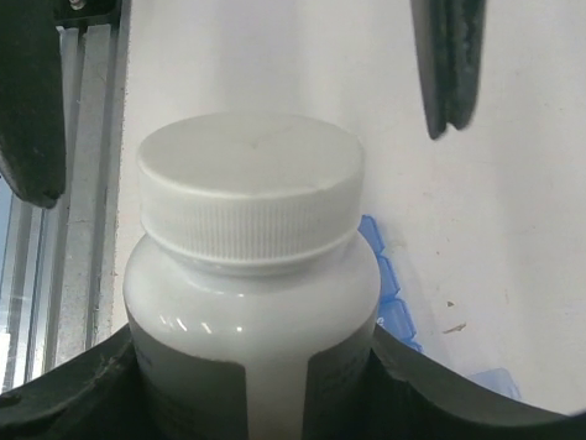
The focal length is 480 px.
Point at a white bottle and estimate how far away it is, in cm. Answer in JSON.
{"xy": [251, 278], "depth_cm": 7.6}
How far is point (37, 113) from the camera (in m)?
0.12
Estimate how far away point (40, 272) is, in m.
0.36
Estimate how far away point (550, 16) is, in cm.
36.7
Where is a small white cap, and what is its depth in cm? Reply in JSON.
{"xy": [242, 188], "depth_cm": 6.9}
